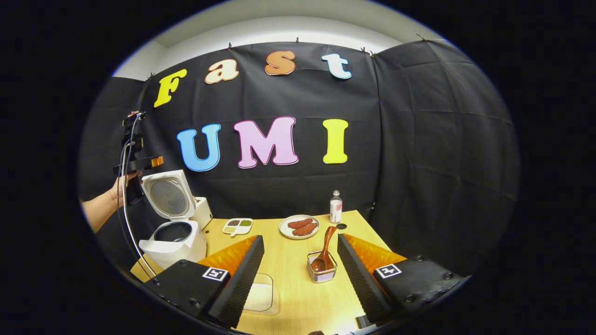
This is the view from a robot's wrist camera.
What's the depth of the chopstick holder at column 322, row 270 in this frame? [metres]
approx. 0.343 metres
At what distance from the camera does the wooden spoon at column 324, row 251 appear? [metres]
approx. 0.386 metres
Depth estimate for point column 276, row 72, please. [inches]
approx. 29.4 inches
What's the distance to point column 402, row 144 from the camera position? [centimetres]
approx. 75.9 centimetres
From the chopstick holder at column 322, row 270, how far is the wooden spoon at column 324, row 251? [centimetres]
approx. 7.0 centimetres
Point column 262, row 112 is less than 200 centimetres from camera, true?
yep
